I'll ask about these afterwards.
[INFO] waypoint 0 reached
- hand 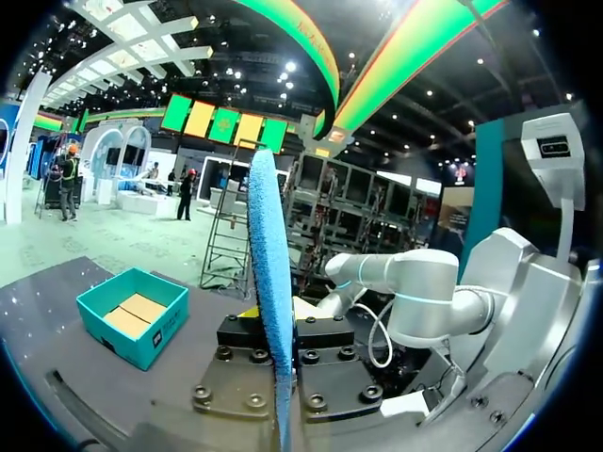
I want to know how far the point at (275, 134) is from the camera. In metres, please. 6.42 m
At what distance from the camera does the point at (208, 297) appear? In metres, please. 0.90 m
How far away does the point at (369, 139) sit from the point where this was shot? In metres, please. 6.56 m
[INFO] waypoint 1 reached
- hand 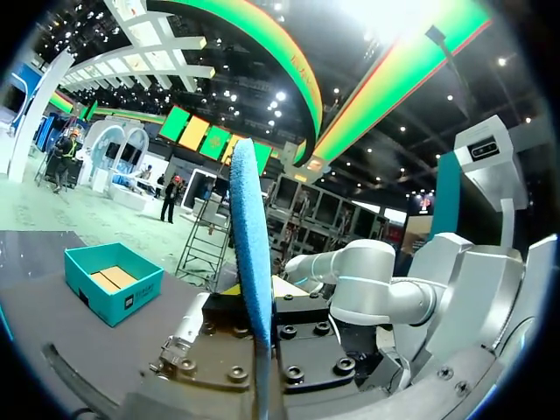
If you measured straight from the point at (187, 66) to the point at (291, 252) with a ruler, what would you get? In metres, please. 5.95 m
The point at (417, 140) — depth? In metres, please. 4.38 m
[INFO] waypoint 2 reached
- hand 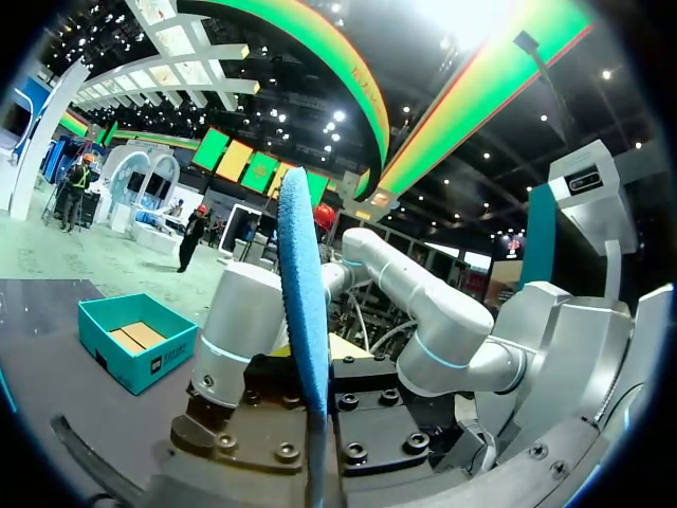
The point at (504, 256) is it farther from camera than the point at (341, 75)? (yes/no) yes
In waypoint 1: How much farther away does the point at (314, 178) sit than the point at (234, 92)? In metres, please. 1.83 m
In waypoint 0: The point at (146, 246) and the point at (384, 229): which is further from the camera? the point at (146, 246)
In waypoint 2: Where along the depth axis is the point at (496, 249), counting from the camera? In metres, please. 6.20 m
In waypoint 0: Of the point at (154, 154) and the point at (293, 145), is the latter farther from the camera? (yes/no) yes
